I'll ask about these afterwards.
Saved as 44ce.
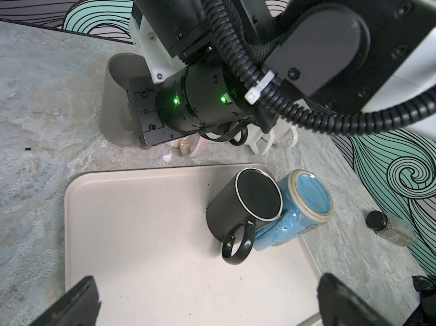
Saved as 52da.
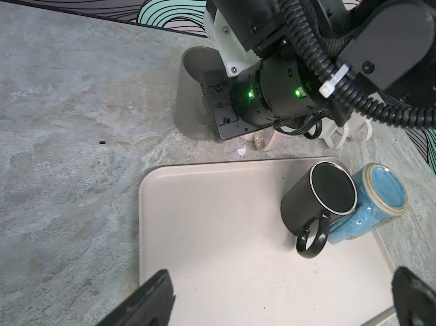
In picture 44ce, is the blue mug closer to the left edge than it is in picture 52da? Yes
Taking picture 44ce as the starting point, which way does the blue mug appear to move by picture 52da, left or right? Right
